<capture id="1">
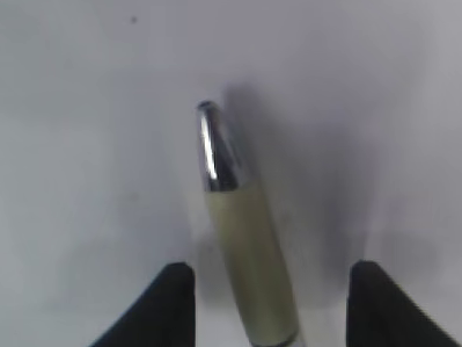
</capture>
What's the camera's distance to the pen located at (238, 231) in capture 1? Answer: around 11.0 cm
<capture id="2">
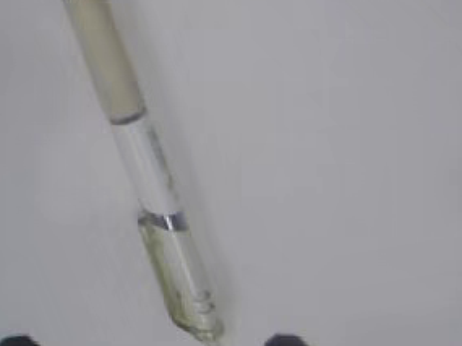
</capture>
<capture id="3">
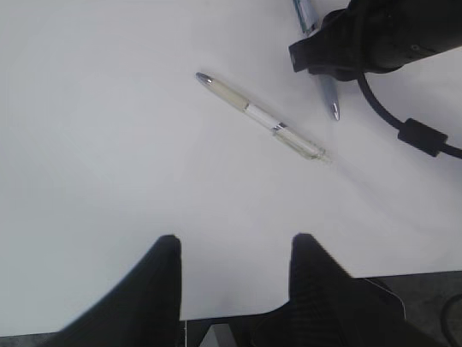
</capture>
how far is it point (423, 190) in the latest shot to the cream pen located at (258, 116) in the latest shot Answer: around 17.5 cm
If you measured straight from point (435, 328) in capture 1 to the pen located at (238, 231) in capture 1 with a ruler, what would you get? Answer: around 3.9 cm
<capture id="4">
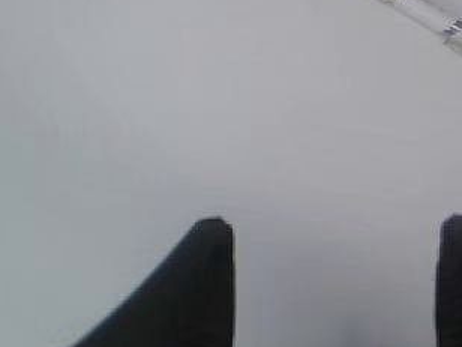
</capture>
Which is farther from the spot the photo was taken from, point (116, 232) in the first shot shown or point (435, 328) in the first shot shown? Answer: point (116, 232) in the first shot shown
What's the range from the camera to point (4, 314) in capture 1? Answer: around 13.0 cm
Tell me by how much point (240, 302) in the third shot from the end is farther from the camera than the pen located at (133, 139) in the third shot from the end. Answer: around 4.5 cm
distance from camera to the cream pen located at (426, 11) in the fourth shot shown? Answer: around 36.1 cm
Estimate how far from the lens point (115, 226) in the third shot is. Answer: around 36.1 cm
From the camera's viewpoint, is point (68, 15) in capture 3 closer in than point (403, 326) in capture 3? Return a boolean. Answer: false
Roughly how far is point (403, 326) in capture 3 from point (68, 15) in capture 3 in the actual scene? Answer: around 37.2 cm
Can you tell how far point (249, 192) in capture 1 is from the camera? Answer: around 10.8 cm
